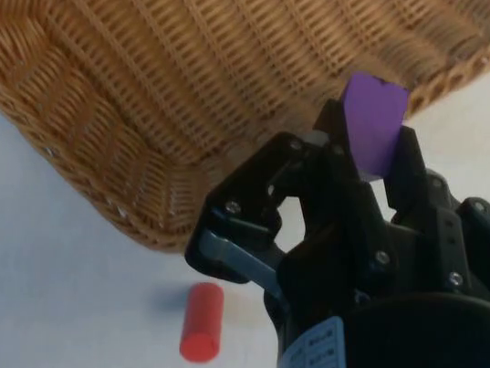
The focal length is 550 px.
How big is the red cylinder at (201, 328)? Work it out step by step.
Actual size ≈ 6.4 cm
Opposite edges: (198, 362), (206, 283)
Size in pixels = √((206 − 198)² + (362 − 283)²) = 79 px
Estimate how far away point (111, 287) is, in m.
0.44
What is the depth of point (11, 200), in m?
0.40
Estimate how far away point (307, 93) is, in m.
0.35
